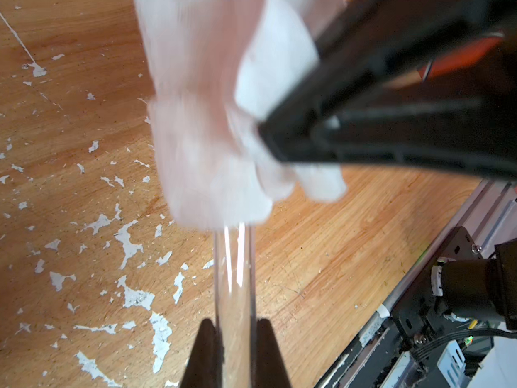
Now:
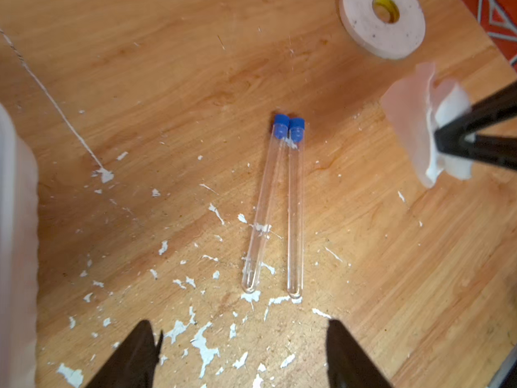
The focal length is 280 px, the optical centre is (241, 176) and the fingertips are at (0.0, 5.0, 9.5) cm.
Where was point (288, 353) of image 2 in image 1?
[211, 257]
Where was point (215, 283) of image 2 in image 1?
[145, 186]
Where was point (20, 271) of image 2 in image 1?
out of view
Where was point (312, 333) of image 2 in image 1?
[235, 242]
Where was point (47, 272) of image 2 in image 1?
out of view
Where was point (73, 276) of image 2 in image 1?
out of view
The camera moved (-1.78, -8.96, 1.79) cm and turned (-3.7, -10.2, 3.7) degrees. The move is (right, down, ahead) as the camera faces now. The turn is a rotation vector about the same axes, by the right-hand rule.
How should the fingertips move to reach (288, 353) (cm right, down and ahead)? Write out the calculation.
Match in image 1: (211, 257)
Lens distortion: small
Corrected for the turn = (211, 257) rotated by (3.7, 10.2, -3.7) degrees = (266, 238)
Parallax in y = 238 − 353 = -115 px
Pixels from centre = 238 − 176 = 62 px
Depth = (focal length × move down − pixels from centre × move ahead) ÷ parallax = (280 × (-8.96) − 62 × 1.79) ÷ (-115) = (-2508.8 − 110.98) ÷ (-115) = -2619.78 ÷ (-115) = 22.8 cm
Right of the camera ≈ 3.8 cm
Down from the camera ≈ 13.5 cm
From the fingertips = (right, down, depth) − fingertips = (3.8, 13.5, 22.8) − (0.0, 5.0, 9.5) = (3.8, 8.5, 13.3) cm
Would the fingertips close on that exact spot? no
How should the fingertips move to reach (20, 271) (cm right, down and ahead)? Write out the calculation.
Match in image 1: out of view, so can't triangulate
Depth ≈ 16.8 cm
Right of the camera ≈ -13.3 cm
Down from the camera ≈ 5.4 cm
From the fingertips = (right, down, depth) − fingertips = (-13.3, 5.4, 16.8) − (0.0, 5.0, 9.5) = (-13.3, 0.4, 7.3) cm
Would the fingertips close on that exact spot? no
